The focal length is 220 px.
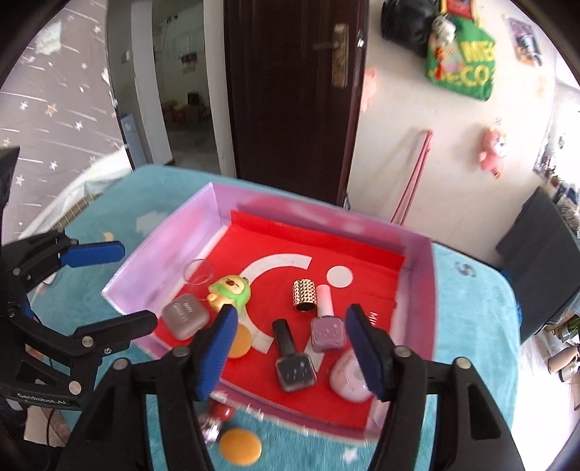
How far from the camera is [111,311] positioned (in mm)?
225

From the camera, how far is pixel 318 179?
39.41 inches

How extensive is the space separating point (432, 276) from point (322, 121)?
0.803m

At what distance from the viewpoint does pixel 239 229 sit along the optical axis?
324mm

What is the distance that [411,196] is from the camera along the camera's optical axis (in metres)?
1.059

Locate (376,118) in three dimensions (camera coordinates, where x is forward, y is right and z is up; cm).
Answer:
(89.3, 42.3, 65.7)

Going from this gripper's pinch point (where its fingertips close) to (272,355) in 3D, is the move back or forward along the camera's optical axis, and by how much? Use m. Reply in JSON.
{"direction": "forward", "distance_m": 0.076}

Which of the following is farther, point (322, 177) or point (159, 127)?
point (159, 127)

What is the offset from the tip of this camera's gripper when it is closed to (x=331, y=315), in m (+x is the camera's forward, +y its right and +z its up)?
(0.088, 0.041, -0.029)

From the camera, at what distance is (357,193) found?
4.130ft

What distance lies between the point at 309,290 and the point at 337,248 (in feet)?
0.256

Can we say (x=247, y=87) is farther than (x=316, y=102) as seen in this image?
Yes

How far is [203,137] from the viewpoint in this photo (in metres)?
2.814

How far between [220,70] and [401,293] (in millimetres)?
1450

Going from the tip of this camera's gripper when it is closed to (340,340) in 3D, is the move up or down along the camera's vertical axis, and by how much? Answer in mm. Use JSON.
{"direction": "down", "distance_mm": 48}

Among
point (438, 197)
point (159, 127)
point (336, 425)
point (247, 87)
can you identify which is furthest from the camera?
point (159, 127)

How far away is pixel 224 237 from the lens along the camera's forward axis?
1.029 ft

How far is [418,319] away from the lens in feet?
0.624

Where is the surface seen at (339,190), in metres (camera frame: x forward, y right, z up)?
(0.957, 0.221, 0.274)

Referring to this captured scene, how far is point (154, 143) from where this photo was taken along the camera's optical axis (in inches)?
68.81

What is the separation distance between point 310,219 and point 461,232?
127.6 cm

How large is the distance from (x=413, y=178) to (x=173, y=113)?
4.243m

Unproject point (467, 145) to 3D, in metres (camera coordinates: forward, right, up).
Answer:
(0.733, 0.864, 0.517)

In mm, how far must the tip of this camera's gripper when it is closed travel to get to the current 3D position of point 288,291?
128

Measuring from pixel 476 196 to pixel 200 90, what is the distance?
4.261m

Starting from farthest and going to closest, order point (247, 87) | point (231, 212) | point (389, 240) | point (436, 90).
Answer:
point (247, 87) > point (436, 90) > point (231, 212) > point (389, 240)

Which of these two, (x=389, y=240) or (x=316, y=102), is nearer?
(x=389, y=240)
